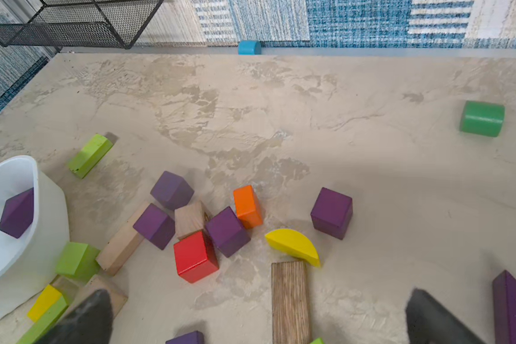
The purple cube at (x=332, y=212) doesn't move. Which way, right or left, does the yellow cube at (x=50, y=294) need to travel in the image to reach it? Right
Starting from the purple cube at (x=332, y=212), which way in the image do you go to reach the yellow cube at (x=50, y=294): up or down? Down
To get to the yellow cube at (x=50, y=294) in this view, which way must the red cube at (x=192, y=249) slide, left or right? Left
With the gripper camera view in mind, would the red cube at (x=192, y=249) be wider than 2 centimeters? Yes
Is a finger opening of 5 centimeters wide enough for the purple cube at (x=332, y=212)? Yes
